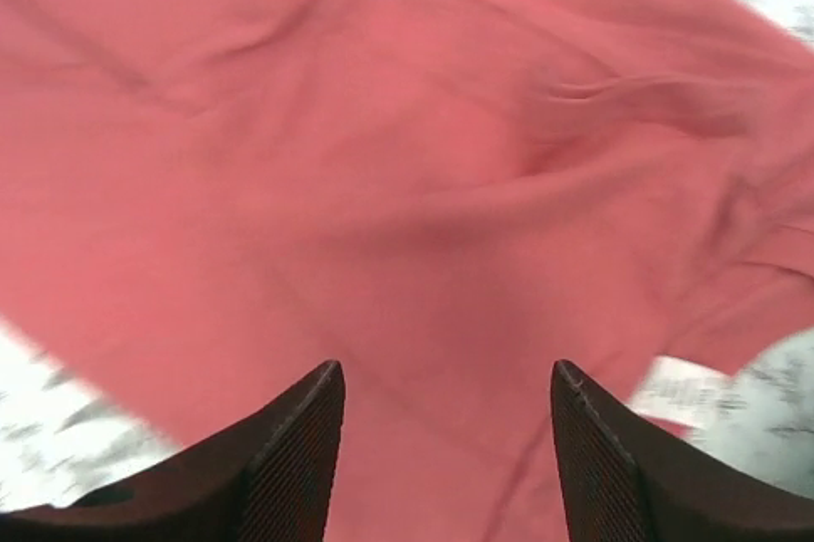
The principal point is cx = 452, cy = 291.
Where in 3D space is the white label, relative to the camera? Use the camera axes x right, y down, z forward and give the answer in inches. (3.7, 1.6, 10.6)
